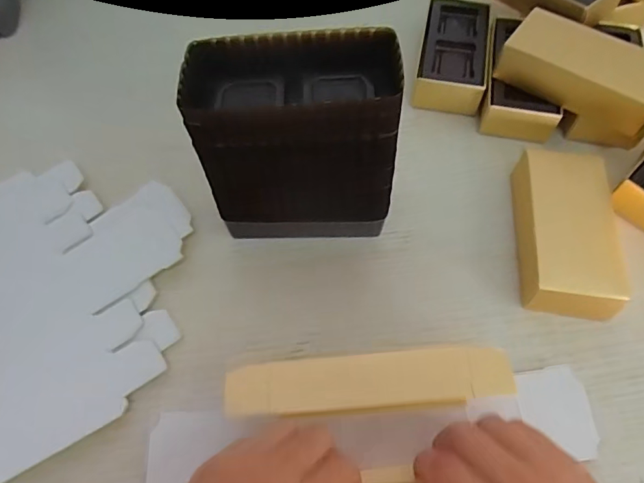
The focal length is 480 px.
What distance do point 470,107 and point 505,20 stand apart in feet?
0.304

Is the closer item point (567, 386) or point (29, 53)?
point (567, 386)

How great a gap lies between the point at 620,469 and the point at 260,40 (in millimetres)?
311

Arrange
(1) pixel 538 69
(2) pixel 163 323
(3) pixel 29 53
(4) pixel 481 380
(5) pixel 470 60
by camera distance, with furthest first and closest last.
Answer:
(3) pixel 29 53
(5) pixel 470 60
(1) pixel 538 69
(2) pixel 163 323
(4) pixel 481 380

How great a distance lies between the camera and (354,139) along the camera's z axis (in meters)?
0.258

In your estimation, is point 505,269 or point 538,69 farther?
point 538,69

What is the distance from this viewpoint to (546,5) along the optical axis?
1.282 feet

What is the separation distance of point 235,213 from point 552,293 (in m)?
0.205

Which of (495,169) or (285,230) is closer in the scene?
(285,230)

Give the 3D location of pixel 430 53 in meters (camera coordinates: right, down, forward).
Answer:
(0.091, -0.158, 0.402)

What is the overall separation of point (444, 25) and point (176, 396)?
0.372 metres

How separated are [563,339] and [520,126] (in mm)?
169

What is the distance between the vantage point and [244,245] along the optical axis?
340mm

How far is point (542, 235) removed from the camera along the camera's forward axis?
309 millimetres

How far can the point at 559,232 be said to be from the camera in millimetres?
309

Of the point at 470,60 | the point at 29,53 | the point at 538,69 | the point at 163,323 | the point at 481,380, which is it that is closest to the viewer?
the point at 481,380

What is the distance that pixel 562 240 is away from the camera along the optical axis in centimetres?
30.6

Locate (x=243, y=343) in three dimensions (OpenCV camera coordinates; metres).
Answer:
(-0.050, 0.065, 0.306)

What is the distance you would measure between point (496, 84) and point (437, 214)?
4.79 inches

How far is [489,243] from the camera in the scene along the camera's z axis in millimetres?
341

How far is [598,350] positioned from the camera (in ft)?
0.990

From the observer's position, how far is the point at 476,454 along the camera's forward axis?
0.222 m

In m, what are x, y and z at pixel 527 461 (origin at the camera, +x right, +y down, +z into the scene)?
(0.092, 0.098, 0.215)
